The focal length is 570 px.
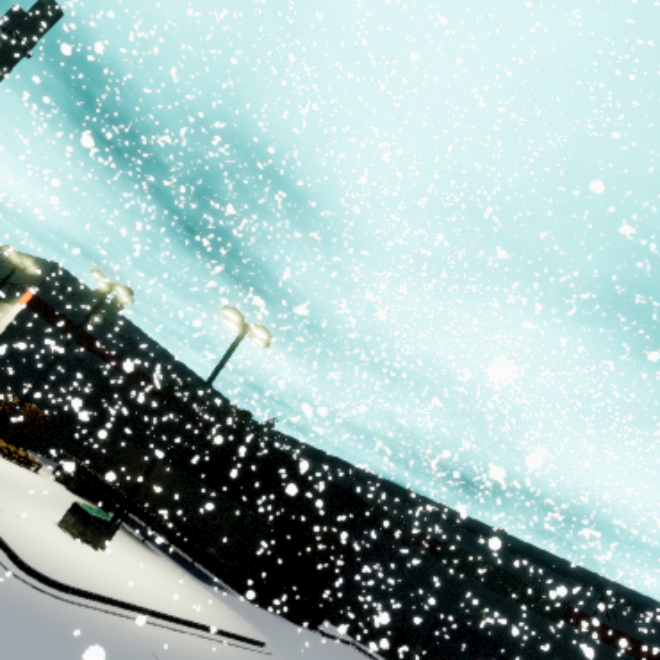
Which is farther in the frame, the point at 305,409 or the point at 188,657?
the point at 188,657

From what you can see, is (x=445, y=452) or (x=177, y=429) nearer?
(x=445, y=452)

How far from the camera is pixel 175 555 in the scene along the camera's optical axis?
30.8 metres

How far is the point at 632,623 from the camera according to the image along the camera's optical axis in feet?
97.4

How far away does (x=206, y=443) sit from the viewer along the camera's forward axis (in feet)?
165

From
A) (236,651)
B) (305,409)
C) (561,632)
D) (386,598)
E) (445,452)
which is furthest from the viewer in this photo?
(386,598)

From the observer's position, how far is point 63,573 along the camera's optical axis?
15.2m

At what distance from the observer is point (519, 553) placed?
3484 centimetres

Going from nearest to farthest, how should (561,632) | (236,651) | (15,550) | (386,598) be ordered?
(15,550), (236,651), (561,632), (386,598)

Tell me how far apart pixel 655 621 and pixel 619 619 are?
1.87 meters

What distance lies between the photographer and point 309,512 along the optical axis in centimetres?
3480

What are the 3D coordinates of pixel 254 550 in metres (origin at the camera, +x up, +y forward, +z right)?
(-11.88, 29.43, -3.94)

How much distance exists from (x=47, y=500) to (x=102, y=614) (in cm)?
1139

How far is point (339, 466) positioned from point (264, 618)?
19431mm

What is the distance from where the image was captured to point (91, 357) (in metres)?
41.9

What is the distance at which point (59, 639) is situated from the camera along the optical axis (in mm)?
11525

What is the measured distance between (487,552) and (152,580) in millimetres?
24026

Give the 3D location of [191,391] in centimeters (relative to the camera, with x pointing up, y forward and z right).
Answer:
(-559, 4847, -1137)

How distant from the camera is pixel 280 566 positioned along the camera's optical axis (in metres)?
30.3

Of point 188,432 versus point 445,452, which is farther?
point 188,432

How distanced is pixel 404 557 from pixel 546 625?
10584mm

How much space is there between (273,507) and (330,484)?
3.97 meters

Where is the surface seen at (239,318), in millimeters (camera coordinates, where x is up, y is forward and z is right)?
(232, 22412, -3358)
